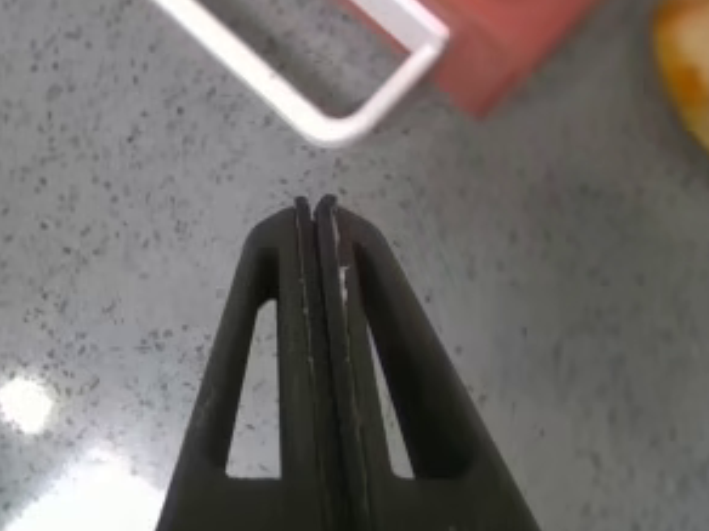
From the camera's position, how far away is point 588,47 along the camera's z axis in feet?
1.060

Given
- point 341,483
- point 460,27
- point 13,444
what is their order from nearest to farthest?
point 341,483, point 460,27, point 13,444

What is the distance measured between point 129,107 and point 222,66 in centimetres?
4.1

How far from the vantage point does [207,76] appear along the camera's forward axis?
313 mm

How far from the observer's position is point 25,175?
30.6cm

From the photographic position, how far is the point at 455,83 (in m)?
0.293

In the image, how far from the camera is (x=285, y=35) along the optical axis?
1.037ft

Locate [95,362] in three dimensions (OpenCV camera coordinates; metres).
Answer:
(-0.103, 0.039, 0.304)

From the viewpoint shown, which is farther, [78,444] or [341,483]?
[78,444]

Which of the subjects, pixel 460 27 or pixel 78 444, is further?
pixel 78 444

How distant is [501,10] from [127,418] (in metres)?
0.200

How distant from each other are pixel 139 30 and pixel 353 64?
0.288 feet

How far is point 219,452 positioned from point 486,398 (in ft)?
0.795

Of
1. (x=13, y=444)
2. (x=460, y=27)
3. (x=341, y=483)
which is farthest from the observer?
(x=13, y=444)

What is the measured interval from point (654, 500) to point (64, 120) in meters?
0.274

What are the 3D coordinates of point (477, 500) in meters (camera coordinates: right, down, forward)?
(0.011, 0.022, 0.075)

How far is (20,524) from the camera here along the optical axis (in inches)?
11.76

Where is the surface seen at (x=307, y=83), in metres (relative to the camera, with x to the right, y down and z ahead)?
(-0.020, -0.073, 0.315)

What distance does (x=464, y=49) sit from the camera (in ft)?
0.860

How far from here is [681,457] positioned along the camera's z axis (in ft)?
1.037

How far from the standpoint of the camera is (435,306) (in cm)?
31.4

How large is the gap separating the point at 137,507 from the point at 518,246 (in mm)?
181
